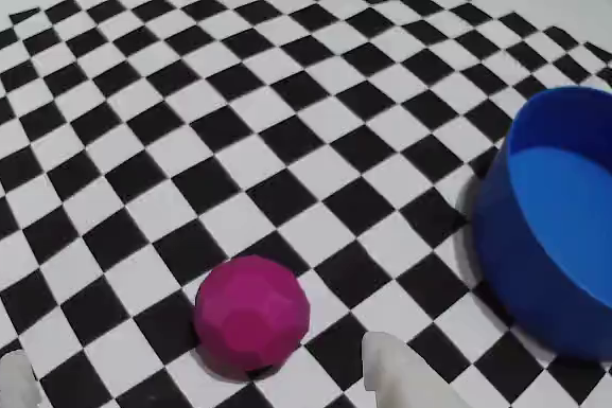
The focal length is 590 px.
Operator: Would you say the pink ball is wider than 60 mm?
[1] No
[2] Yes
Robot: 1
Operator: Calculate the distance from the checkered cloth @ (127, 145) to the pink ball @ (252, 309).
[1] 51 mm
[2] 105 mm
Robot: 2
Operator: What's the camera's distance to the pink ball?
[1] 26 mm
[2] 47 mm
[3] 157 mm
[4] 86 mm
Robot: 3
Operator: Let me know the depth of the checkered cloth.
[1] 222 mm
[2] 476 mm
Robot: 1
